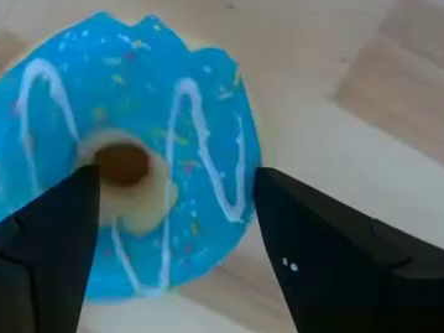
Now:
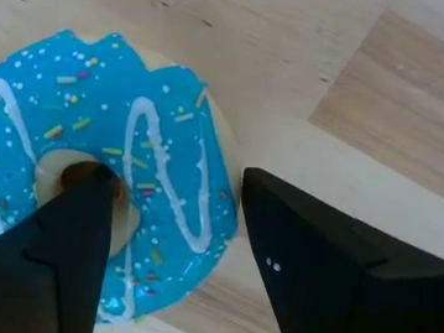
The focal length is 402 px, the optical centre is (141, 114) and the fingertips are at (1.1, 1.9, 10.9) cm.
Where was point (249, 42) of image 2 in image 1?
[273, 24]
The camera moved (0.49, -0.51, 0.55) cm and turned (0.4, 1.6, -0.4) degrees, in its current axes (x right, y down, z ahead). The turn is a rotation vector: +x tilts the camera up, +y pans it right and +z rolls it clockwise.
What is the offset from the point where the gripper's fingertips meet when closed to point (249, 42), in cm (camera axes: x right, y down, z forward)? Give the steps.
In image 1: (273, 24)
Lens distortion: small
With the camera's turn undone = (273, 24) rotated by (-0.4, -1.6, 0.4) degrees = (261, 29)
Shift in y = 29 − 42 = -13 px
Pixels from centre = 29 − 114 = -85 px
Depth = (focal length × move down − pixels from centre × move ahead) / shift = (402 × (-0.51) − (-85) × 0.55) / (-13) = (-205.02 − (-46.75)) / (-13) = -158.27 / (-13) = 12.2 cm
Right of the camera = (x − centre x) × depth / focal length = (249 − 141) × 12.2 / 402 = 3.3 cm
Down from the camera = (y − centre y) × depth / focal length = (42 − 114) × 12.2 / 402 = -2.2 cm
Offset = (right, down, depth) − fingertips = (3.3, -2.2, 12.2) − (1.1, 1.9, 10.9) = (2.2, -4.1, 1.3) cm
Between the fingers? no
